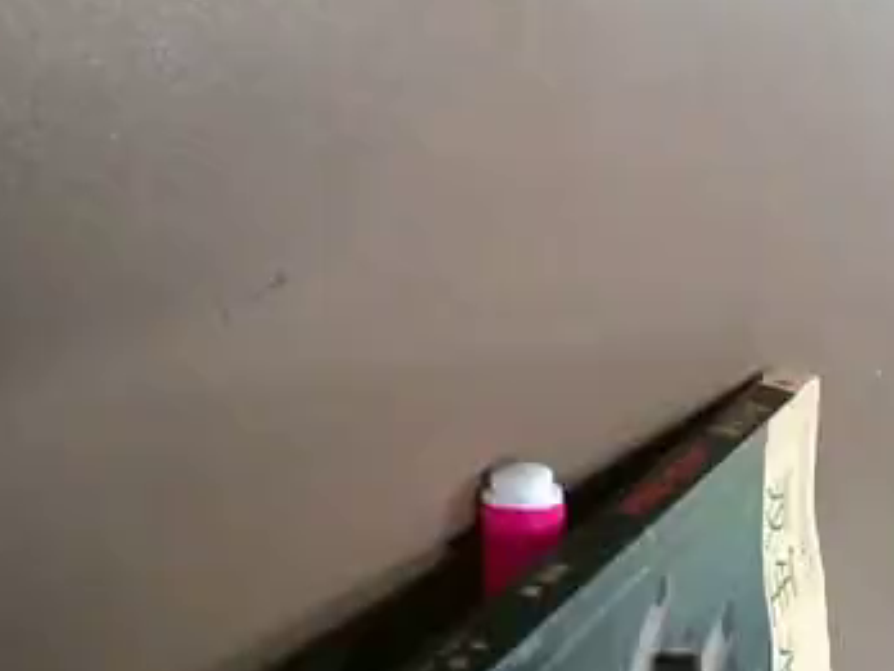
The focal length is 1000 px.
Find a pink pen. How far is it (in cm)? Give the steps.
Location: (520, 502)
Endpoints: (481, 529), (563, 529)
Apparent size = 563 - 481 = 82 px
Real size ≈ 1.5 cm
Distance = focal length · real size / apparent size = 1000 · 1.5 / 82 = 18.3 cm
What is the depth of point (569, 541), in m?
0.175
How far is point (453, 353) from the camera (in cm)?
17.7
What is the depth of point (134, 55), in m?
0.124
